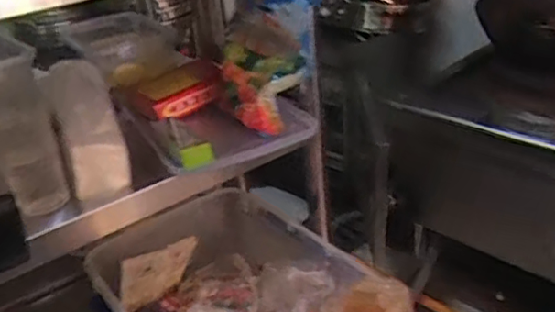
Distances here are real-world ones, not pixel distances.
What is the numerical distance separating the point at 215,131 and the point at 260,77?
0.132 m

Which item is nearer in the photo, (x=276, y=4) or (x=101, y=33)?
(x=276, y=4)

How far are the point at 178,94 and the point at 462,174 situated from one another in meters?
0.879

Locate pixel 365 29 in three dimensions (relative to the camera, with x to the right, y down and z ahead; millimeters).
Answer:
(309, -440, 2035)

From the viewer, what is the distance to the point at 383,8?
6.648ft

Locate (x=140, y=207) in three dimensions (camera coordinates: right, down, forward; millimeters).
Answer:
(-187, 71, 795)

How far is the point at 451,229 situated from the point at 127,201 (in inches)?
43.56

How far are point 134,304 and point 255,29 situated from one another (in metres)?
0.449

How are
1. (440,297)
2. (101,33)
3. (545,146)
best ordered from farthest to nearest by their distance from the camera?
(440,297) > (545,146) > (101,33)

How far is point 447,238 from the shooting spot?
166.3 centimetres

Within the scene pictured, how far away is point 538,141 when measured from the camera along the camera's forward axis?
1.361m

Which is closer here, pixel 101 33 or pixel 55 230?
pixel 55 230

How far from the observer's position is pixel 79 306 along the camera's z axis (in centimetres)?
86.2

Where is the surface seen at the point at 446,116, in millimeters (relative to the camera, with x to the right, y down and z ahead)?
(446, -105, 1537)

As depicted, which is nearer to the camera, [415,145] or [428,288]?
[415,145]

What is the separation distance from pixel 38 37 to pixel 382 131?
86.7 centimetres

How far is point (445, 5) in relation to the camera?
205.1 centimetres

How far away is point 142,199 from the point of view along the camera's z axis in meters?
0.795

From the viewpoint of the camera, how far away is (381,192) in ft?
5.538

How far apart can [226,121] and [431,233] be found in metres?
0.992

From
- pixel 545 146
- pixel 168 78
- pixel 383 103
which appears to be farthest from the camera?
pixel 383 103

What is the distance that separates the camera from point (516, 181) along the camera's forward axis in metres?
1.415

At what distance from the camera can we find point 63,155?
710 millimetres
